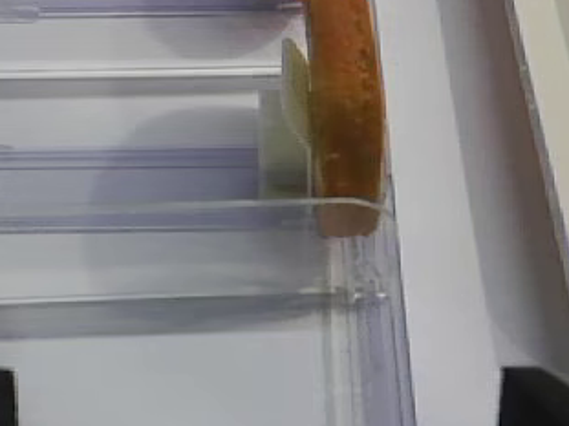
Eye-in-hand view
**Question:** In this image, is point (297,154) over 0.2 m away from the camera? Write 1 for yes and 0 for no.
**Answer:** 1

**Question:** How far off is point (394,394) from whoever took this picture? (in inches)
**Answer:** 11.6 in

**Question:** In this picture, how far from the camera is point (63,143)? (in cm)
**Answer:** 35.7 cm

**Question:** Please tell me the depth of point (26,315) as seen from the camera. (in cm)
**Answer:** 31.2 cm

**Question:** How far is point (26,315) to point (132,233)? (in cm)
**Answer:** 4.9 cm

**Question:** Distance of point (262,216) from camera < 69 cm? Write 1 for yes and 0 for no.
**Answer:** 1

